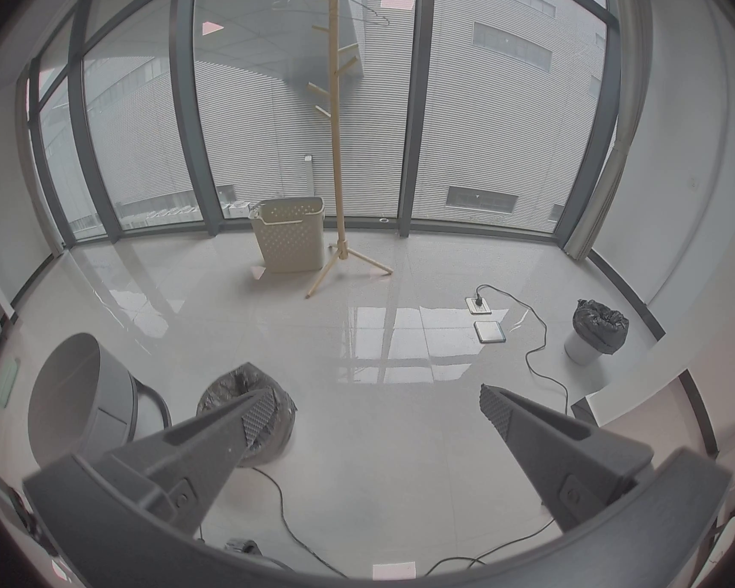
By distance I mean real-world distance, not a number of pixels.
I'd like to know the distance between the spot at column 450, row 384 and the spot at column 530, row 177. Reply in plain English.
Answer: Looks like 1597 millimeters.
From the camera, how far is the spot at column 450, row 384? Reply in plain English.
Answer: Approximately 770 millimeters.
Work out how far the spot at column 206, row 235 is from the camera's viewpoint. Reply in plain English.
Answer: The spot at column 206, row 235 sits about 1511 millimeters away.
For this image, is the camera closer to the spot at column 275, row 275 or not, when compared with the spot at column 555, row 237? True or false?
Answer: true
